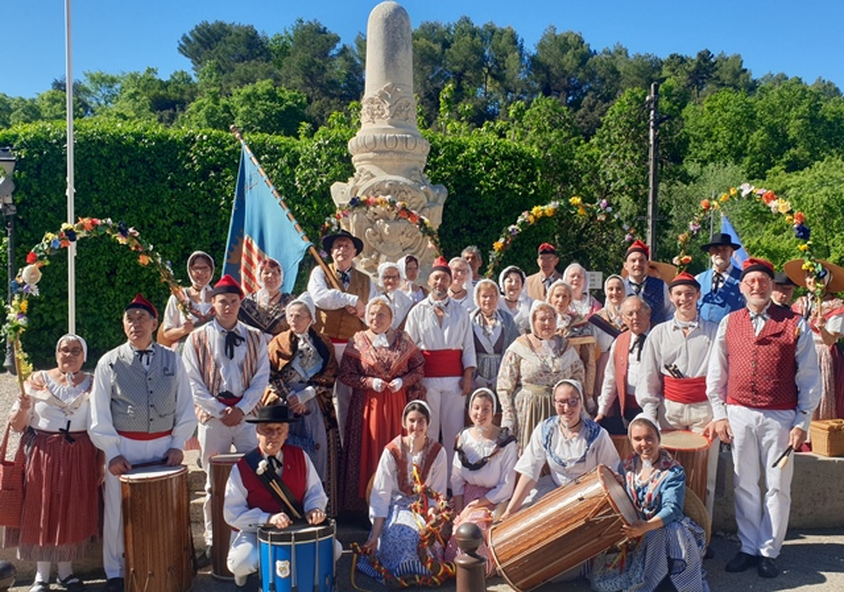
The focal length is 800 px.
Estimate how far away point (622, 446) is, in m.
5.51
